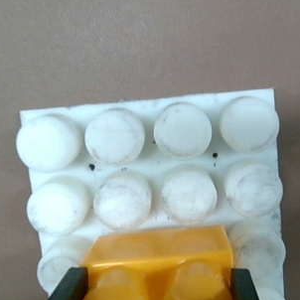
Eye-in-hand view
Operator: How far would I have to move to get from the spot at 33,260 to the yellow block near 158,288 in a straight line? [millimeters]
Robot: 91
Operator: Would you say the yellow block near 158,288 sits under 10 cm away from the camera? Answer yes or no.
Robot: No
